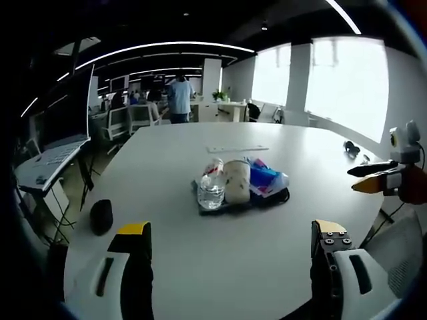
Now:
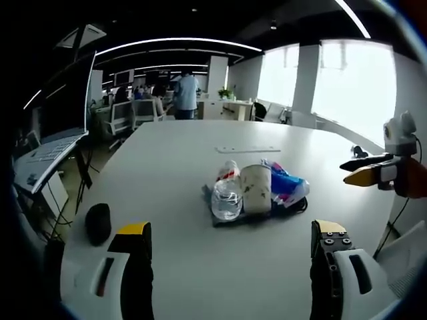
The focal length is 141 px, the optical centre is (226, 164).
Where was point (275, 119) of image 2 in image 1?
[269, 119]
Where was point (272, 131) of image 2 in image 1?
[262, 131]
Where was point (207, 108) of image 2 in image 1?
[202, 110]
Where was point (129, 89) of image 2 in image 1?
[125, 94]
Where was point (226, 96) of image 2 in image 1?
[220, 98]
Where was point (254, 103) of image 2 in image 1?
[248, 104]
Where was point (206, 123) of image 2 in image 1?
[199, 126]
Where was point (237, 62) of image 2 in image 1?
[230, 63]
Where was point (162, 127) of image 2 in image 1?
[158, 130]
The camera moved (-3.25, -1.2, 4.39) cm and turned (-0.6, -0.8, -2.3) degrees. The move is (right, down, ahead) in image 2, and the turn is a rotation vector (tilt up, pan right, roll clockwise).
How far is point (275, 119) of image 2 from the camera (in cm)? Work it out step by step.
In image 1: (269, 119)
Lens distortion: too large to triangulate
Depth ≈ 255.7 cm
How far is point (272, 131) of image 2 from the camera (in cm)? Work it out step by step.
In image 1: (262, 131)
Lens distortion: small
Corrected for the turn = (262, 131) rotated by (0.6, 0.8, 2.3) degrees = (266, 131)
Disparity in x = 266 - 272 = -6 px, too small to triangulate
Depth ≈ 93.4 cm
